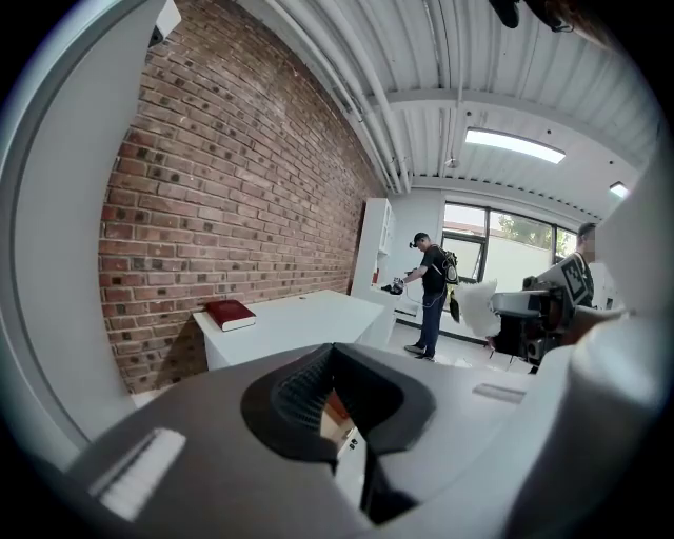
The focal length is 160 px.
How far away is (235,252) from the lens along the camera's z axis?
0.745 metres

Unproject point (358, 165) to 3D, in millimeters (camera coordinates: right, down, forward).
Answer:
(323, -1245, 1739)

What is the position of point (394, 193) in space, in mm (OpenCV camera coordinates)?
(1275, -1526, 2968)

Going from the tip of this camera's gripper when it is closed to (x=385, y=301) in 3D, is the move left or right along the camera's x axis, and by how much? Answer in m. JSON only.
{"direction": "right", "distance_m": 0.648}

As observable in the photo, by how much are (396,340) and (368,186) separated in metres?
2.388

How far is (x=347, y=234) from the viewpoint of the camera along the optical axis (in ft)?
5.926

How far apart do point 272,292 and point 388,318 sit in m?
1.430

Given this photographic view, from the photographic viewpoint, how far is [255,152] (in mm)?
689

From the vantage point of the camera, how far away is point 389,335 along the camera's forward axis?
200.1cm

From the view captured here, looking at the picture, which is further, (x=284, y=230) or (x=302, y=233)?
(x=302, y=233)

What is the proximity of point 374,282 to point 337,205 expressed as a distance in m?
1.409

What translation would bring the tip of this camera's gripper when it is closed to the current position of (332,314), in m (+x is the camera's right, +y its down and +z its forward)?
(-0.008, 0.246, 0.880)

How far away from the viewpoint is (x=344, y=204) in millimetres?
1628

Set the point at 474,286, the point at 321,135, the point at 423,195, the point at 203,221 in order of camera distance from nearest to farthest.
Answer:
the point at 474,286, the point at 203,221, the point at 321,135, the point at 423,195

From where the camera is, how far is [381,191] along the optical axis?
2713 mm

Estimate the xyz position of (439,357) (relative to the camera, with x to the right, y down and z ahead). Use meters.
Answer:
(1.563, 1.314, 1.875)

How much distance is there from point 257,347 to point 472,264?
3.962 metres

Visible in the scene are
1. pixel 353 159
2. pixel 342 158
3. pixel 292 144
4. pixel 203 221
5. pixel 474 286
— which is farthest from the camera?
pixel 353 159

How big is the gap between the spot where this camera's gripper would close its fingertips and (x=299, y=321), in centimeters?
75.3

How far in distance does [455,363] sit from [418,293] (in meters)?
1.461

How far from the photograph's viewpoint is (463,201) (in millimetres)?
2662

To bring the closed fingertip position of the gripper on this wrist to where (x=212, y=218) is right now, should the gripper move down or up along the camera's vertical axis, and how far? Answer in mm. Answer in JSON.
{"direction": "up", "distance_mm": 277}

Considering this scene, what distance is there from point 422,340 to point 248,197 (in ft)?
8.275

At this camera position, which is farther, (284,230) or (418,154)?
(418,154)

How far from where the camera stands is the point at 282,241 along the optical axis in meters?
1.013

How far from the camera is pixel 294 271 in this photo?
116.8 centimetres

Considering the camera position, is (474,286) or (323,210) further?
(323,210)
